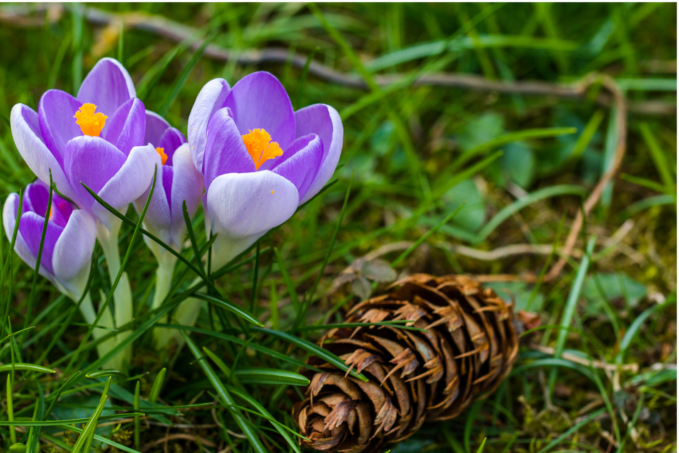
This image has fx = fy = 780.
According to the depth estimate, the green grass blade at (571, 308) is 26.6 centimetres from the camera.
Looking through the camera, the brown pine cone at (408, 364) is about 21.6 centimetres away.
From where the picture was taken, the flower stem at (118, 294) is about 21.9 centimetres away.
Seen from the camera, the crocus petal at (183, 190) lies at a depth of 20.0 centimetres.
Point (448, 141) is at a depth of 35.4 centimetres.
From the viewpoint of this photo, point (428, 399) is 22.1 centimetres away.
